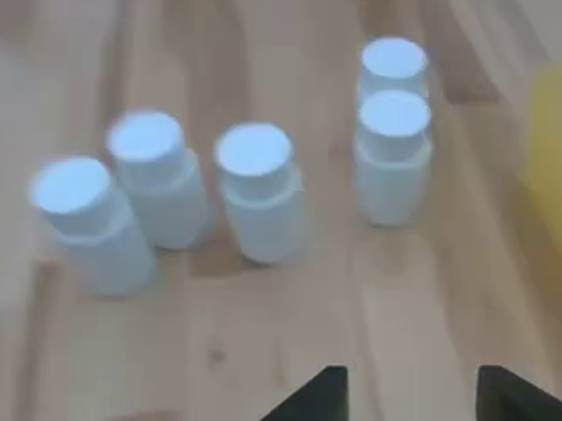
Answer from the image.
The estimated length of the bottle @ [87, 209] is 7.5 centimeters.
The bottle @ [87, 209] lies at roughly 26.3 centimeters from the camera.
In reality, the bottle @ [87, 209] is 3.8 centimeters wide.
